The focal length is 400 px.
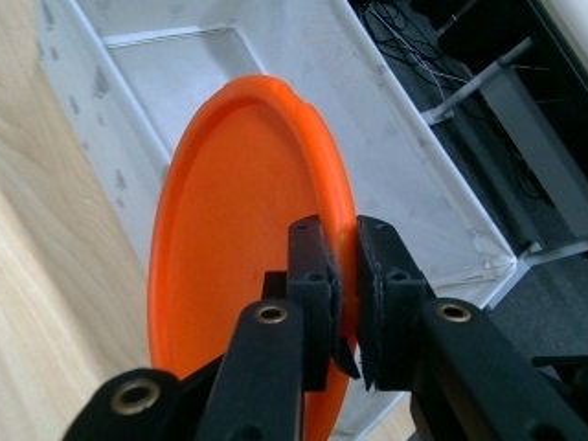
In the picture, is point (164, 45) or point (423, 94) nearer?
point (164, 45)

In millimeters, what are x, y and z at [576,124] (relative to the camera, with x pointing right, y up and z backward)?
(1048, 359, -1439)

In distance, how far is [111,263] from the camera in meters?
0.414

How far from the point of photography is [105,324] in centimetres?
39.4

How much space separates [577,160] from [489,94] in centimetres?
42.2

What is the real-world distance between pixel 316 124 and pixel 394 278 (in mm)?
70

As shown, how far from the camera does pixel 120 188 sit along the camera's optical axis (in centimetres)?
36.9

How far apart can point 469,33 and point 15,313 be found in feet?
6.541

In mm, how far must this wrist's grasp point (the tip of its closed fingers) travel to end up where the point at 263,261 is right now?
83

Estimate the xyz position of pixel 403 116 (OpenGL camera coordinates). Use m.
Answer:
(0.121, 0.114, -0.435)

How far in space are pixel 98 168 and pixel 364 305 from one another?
39.1 centimetres

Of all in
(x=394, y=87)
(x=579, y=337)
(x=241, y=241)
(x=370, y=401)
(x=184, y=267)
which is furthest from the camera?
(x=579, y=337)

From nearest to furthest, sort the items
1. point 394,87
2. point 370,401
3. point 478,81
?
point 370,401 → point 394,87 → point 478,81

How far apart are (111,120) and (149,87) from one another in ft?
0.698

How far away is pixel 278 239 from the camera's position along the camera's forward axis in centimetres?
18.0

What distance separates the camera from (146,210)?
0.333m

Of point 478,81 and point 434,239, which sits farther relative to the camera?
point 478,81

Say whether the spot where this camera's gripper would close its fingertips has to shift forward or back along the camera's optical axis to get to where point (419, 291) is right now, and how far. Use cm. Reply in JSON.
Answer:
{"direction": "back", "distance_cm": 3.5}

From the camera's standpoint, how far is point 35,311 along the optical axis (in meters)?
0.374

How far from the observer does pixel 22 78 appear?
17.20 inches

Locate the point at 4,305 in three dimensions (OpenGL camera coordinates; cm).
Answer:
(-26.0, -7.7, -36.5)

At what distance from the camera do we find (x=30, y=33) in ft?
1.496

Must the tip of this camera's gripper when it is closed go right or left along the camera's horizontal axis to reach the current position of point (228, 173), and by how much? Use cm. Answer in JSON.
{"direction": "left", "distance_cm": 4.6}

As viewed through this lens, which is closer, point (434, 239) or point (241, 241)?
point (241, 241)

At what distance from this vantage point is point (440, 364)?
63 millimetres

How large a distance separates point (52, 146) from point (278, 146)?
0.356 meters

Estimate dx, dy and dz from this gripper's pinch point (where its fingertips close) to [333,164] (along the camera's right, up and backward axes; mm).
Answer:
(0, 23, -7)
